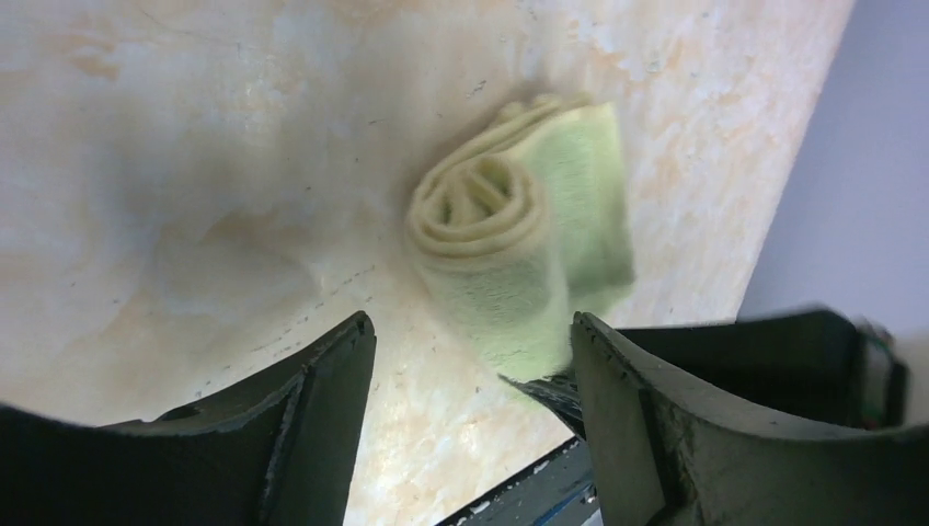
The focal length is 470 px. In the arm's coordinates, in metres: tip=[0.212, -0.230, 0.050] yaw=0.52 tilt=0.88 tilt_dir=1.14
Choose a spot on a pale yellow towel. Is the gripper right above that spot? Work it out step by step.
Pale yellow towel: at (517, 229)
Going straight down, the gripper lands at: (390, 280)
Offset right in the picture ≈ 0.020 m
Offset up in the picture ≈ 0.027 m
Picture right, in the arm's axes = (cos(yaw), sin(yaw)) = (cos(0.52), sin(0.52)) = (0.868, 0.497)
Picture up, in the arm's axes = (-sin(yaw), cos(yaw)) = (-0.497, 0.868)
Move = offset right * picture right + offset up * picture up = 0.020 * (0.868, 0.497) + 0.027 * (-0.497, 0.868) = (0.004, 0.033) m
Goal = tip + move = (0.212, -0.230) + (0.004, 0.033) = (0.216, -0.197) m
Length of the move = sqrt(0.004^2 + 0.033^2) = 0.033 m
Lined up (within 0.02 m)? 0.033 >= 0.02, so no
